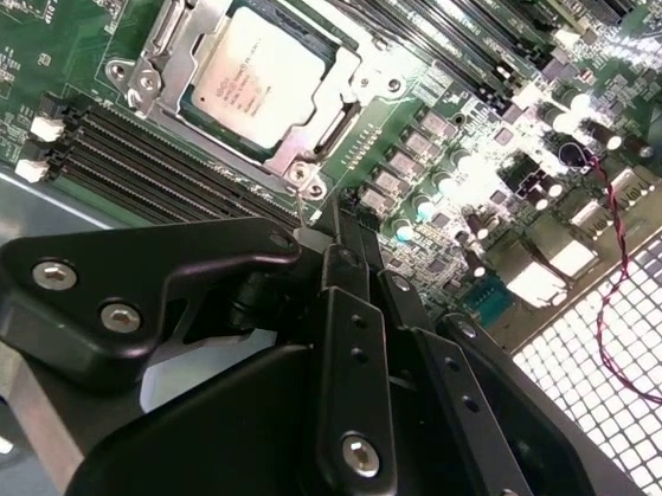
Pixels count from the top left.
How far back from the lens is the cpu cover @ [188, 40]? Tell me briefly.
17.0 cm or so.
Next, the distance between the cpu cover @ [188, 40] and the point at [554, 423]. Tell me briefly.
Just about 16.6 cm.
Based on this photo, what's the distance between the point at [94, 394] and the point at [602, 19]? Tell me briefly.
Straight line: 20.8 cm.
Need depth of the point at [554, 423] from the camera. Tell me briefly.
About 9.6 cm.
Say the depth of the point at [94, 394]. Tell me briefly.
The camera is 6.7 cm from the point at [94, 394].
